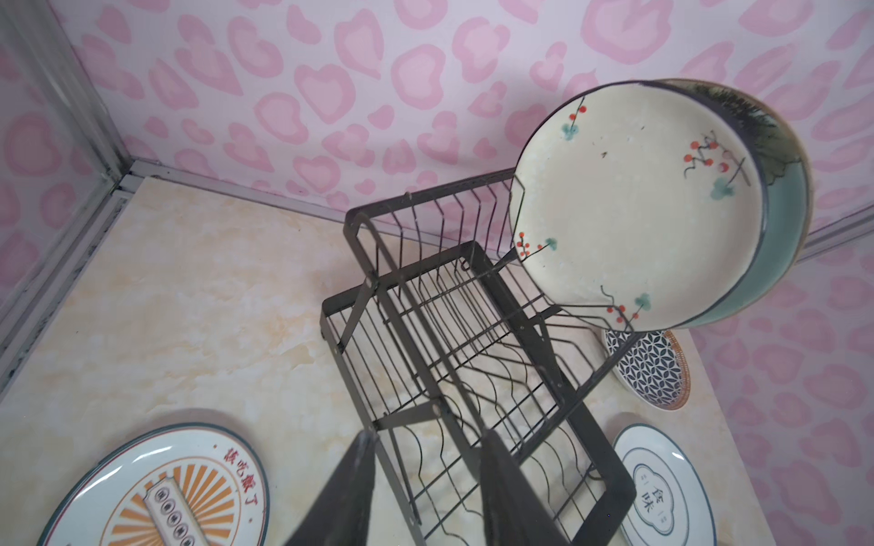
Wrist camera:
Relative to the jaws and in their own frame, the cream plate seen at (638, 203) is 0.177 m right, 0.021 m up and 0.188 m forward.
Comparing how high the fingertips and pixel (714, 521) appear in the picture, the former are higher.
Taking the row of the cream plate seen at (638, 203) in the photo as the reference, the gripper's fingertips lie below it.
